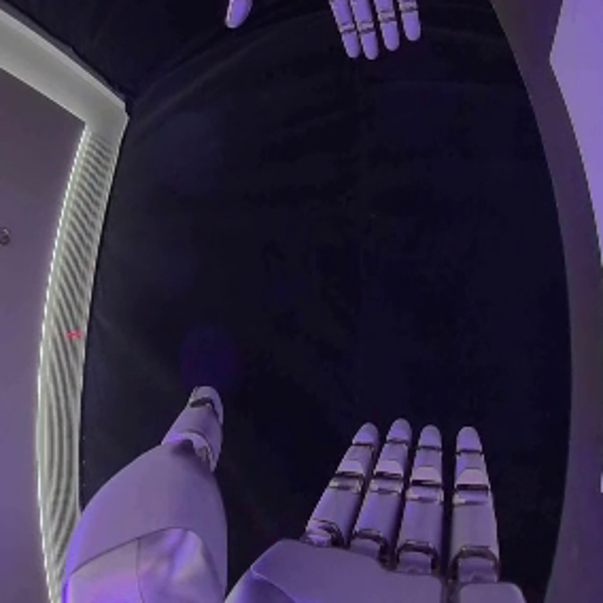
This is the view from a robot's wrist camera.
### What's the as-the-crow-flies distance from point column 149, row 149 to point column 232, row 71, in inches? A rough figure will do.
approx. 18 inches

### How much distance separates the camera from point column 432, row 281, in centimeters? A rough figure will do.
approx. 61 centimeters

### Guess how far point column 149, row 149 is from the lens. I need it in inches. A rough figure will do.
approx. 45 inches

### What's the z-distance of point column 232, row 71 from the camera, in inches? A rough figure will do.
approx. 40 inches

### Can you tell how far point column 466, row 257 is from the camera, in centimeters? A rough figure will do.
approx. 59 centimeters

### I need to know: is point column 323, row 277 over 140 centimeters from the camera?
no

